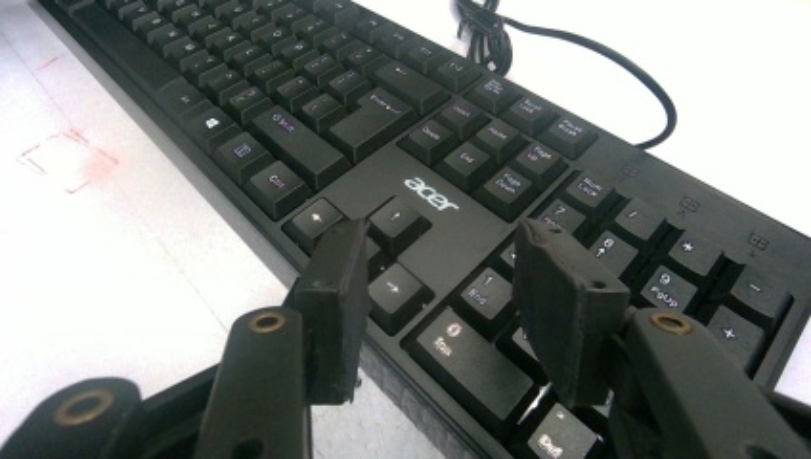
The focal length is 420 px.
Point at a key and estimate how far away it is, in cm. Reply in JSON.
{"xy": [471, 368], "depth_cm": 11.3}
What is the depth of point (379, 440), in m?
0.12
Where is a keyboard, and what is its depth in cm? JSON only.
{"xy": [335, 119], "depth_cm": 17.6}
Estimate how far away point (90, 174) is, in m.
0.18
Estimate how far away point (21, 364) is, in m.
0.13
